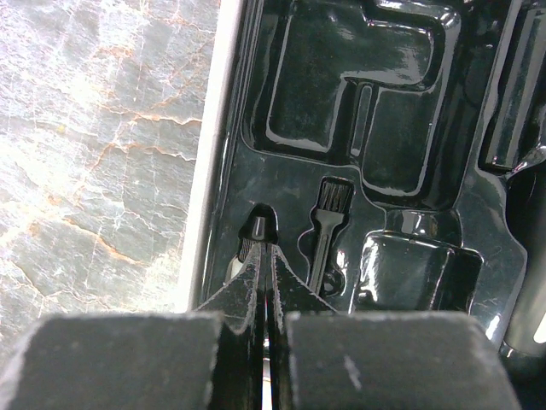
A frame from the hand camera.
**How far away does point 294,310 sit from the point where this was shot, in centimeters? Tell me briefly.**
Measured from the camera, point 294,310 is 8 cm away.

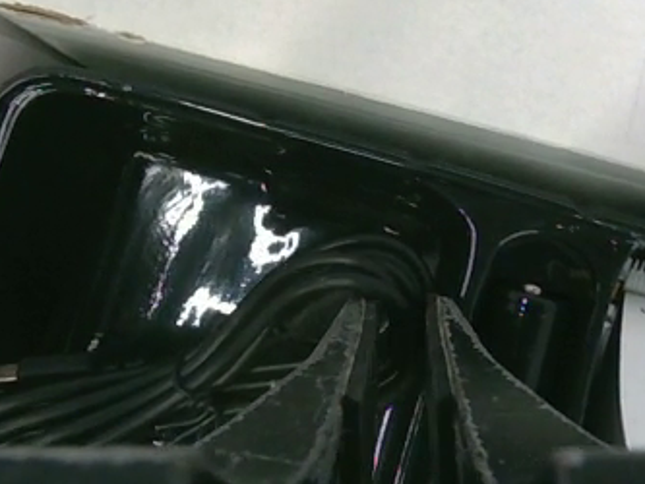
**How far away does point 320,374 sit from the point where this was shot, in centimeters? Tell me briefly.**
Measured from the camera, point 320,374 is 11 cm away.

